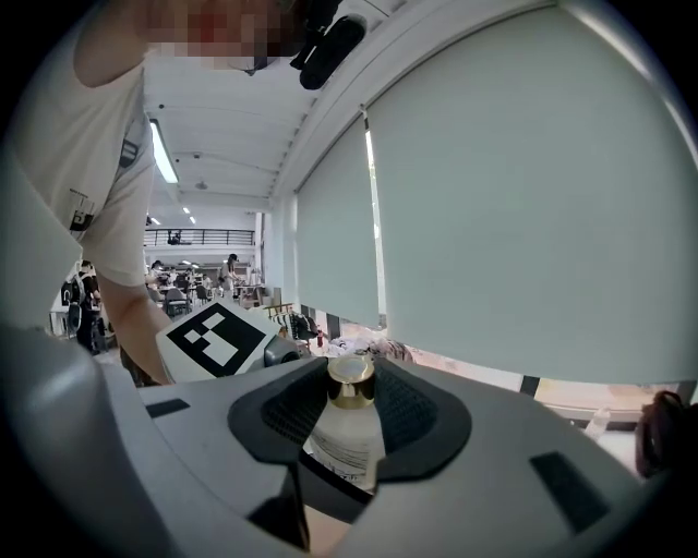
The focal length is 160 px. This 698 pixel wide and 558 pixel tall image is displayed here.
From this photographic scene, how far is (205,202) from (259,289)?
225.5 centimetres

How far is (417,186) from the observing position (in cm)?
83.1

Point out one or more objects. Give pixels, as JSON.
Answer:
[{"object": "gold cap", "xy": [351, 383]}]

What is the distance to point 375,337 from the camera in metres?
1.084

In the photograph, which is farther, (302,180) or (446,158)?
(302,180)

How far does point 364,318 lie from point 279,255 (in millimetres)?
2014

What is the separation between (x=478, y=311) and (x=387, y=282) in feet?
1.837

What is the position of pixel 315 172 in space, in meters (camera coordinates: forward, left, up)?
(1.913, 0.467, 1.379)

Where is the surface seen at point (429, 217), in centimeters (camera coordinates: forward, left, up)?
(79.7, -41.0, 32.3)

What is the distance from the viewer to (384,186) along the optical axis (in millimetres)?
1026

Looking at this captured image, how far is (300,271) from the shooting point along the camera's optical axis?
239.6cm

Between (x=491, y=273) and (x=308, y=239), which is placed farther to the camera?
(x=308, y=239)

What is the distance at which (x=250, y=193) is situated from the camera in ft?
9.493

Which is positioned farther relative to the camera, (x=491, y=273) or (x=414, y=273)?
(x=414, y=273)

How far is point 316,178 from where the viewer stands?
187.6 cm

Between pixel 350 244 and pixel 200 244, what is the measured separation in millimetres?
5923

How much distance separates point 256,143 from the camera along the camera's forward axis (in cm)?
165.8

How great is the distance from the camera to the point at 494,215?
0.538m
